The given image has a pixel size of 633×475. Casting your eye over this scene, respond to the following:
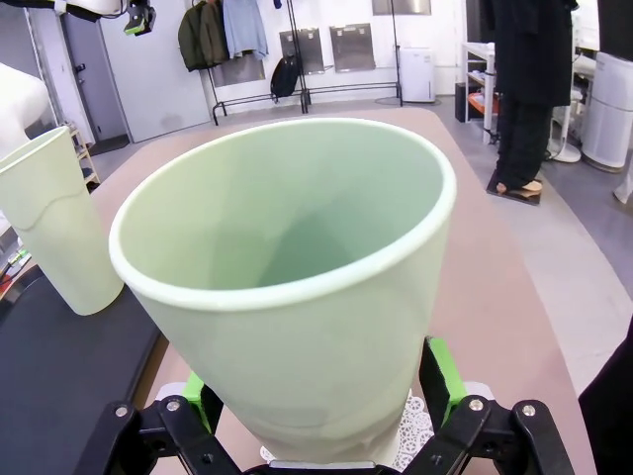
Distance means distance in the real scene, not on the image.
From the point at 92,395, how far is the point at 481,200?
39.4 centimetres

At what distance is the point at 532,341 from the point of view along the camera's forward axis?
20.7 cm

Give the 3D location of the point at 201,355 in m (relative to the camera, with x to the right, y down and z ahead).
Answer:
(-0.024, 0.022, 0.070)

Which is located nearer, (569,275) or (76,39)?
(569,275)

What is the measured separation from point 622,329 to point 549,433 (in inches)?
60.52

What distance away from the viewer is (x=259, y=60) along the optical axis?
11.130ft

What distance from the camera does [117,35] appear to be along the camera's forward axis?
9.879 ft

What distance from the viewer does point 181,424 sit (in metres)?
0.086

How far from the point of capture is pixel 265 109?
146.44 inches

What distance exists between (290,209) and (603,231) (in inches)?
81.40

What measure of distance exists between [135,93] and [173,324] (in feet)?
14.332

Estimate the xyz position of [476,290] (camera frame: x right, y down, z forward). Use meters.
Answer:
(0.119, 0.030, 0.253)

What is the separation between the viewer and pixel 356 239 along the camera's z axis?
0.400 feet

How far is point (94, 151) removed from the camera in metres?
3.896

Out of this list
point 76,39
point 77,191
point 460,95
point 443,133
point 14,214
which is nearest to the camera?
point 14,214

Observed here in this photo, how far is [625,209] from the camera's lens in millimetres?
1599

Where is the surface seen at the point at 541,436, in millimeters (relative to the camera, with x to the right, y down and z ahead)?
(59, 49, 73)

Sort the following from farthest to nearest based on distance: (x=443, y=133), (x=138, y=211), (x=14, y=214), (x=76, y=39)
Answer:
(x=76, y=39)
(x=443, y=133)
(x=14, y=214)
(x=138, y=211)

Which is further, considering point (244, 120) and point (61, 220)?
point (244, 120)

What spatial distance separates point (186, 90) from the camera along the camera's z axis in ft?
11.423

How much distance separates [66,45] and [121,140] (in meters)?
1.599

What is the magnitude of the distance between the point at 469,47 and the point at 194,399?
3.153m

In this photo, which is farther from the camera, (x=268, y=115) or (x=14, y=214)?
(x=268, y=115)
